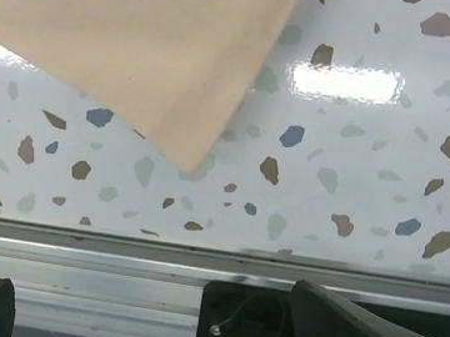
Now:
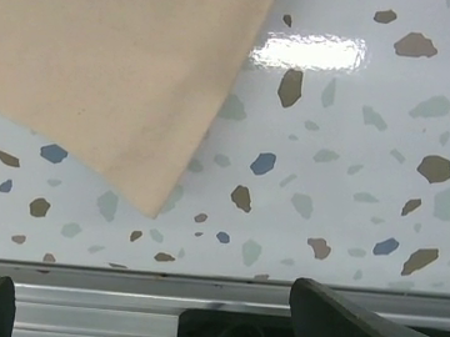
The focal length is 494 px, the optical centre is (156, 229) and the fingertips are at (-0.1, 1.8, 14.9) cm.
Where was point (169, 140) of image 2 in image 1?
[205, 109]
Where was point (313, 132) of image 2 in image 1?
[340, 107]
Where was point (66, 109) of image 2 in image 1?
[115, 74]
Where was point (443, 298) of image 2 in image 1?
out of view
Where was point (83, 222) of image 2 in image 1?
[120, 187]
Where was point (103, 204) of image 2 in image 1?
[139, 169]
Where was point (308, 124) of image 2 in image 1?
[336, 98]
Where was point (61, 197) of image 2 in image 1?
[102, 161]
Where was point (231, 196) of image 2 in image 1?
[260, 167]
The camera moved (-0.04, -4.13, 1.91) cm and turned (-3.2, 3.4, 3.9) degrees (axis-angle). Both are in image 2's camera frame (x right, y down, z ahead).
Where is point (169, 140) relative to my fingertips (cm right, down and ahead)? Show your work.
In image 1: (205, 109)
Lens distortion: small
Without the rotation = (205, 109) rotated by (3.2, -3.4, -3.9) degrees = (167, 78)
Parallax in y = 78 − 140 = -62 px
Pixels from centre = 78 − 229 = -151 px
Depth = (focal length × move down − pixels from centre × move ahead) ÷ parallax = (494 × (-4.13) − (-151) × 1.91) ÷ (-62) = (-2040.22 − (-288.41)) ÷ (-62) = -1751.81 ÷ (-62) = 28.3 cm
Right of the camera = (x − centre x) × depth ÷ focal length = (169 − 156) × 28.3 ÷ 494 = 0.7 cm
Down from the camera = (y − centre y) × depth ÷ focal length = (140 − 229) × 28.3 ÷ 494 = -5.1 cm
Offset = (right, down, depth) − fingertips = (0.7, -5.1, 28.3) − (-0.1, 1.8, 14.9) = (0.8, -6.9, 13.4) cm
Is that point where the fingertips would close? no
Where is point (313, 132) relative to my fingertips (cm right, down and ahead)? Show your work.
In image 1: (340, 107)
Lens distortion: small
Without the rotation = (340, 107) rotated by (3.2, -3.4, -3.9) degrees = (300, 69)
Parallax in y = 69 − 132 = -63 px
Pixels from centre = 69 − 229 = -160 px
Depth = (focal length × move down − pixels from centre × move ahead) ÷ parallax = (494 × (-4.13) − (-160) × 1.91) ÷ (-63) = (-2040.22 − (-305.6)) ÷ (-63) = -1734.62 ÷ (-63) = 27.5 cm
Right of the camera = (x − centre x) × depth ÷ focal length = (313 − 156) × 27.5 ÷ 494 = 8.7 cm
Down from the camera = (y − centre y) × depth ÷ focal length = (132 − 229) × 27.5 ÷ 494 = -5.4 cm
Offset = (right, down, depth) − fingertips = (8.7, -5.4, 27.5) − (-0.1, 1.8, 14.9) = (8.8, -7.2, 12.6) cm
Is that point where the fingertips would close? no
